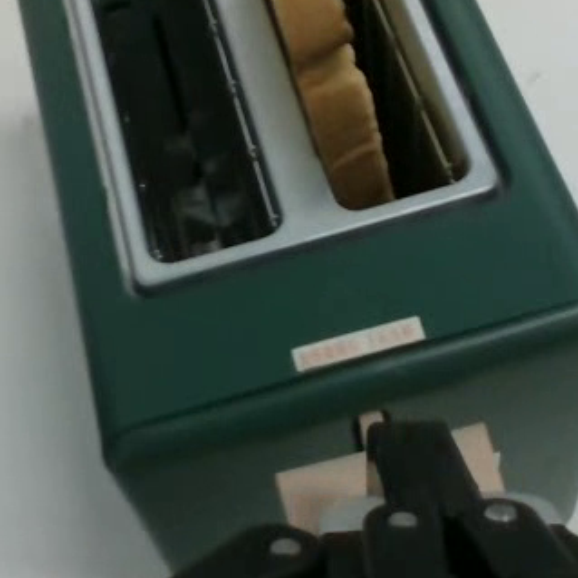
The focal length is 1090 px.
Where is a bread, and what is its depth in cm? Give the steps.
Location: (310, 17)
Opposite edges: (292, 70), (353, 51)
Size in the image = √((353 − 292)² + (70 − 51)²) = 64 px
Physical size ≈ 1.5 cm
Depth = focal length × physical size ÷ size in the image = 1090 × 1.5 ÷ 64 = 25.5 cm
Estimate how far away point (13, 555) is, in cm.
41.9
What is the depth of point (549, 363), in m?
0.26
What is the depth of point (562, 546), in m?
0.14
